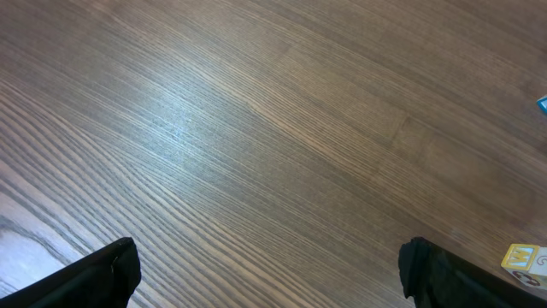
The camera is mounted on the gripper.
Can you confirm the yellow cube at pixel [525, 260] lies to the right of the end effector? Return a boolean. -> true
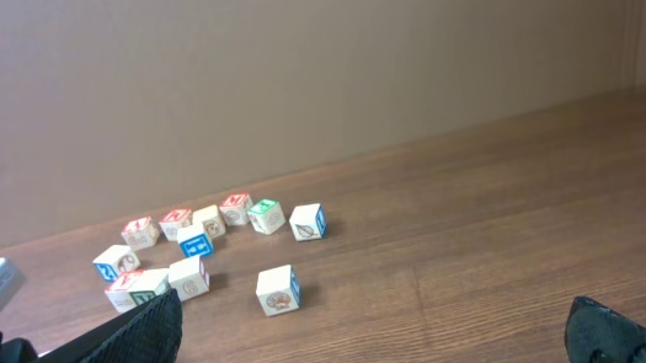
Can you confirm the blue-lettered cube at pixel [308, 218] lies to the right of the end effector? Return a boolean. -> false
